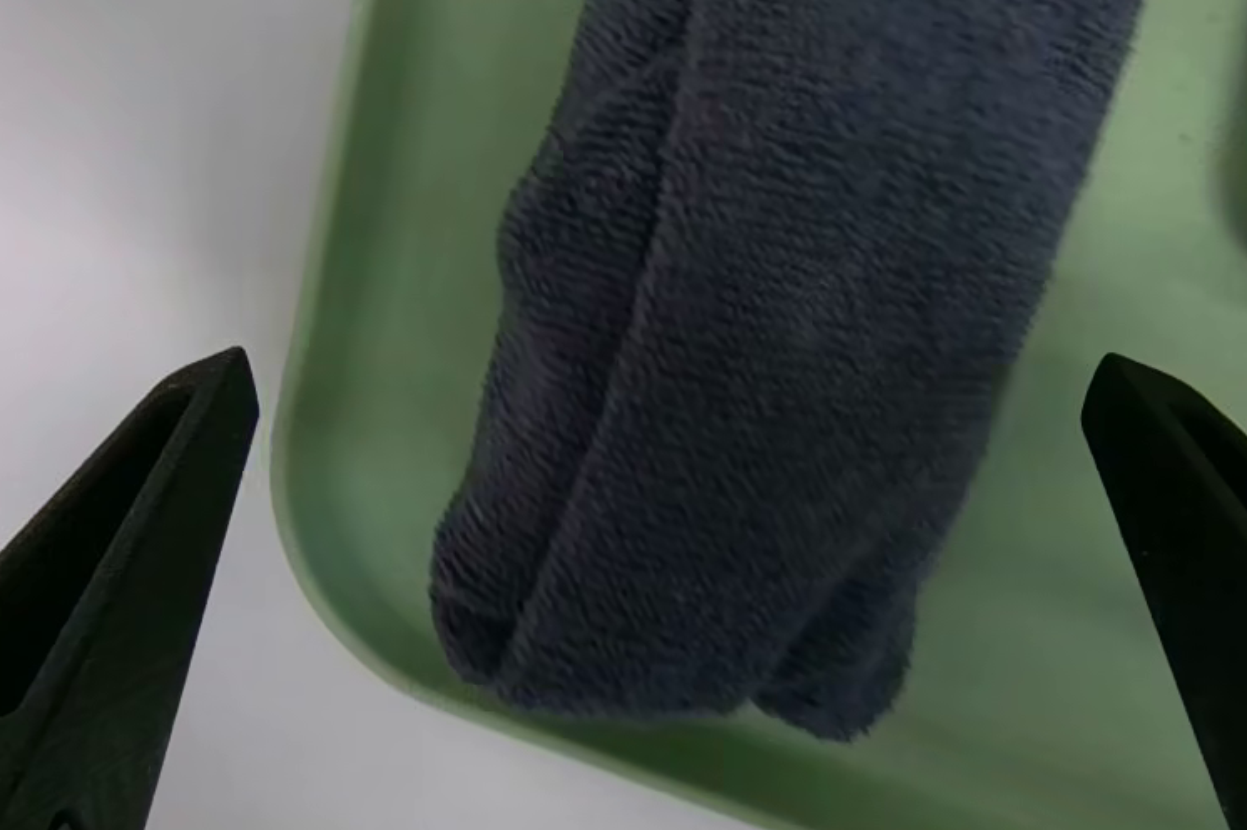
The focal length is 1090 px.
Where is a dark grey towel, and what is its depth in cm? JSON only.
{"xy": [798, 194], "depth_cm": 9.6}
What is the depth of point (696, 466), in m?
0.106
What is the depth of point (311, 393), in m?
0.164
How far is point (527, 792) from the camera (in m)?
0.177
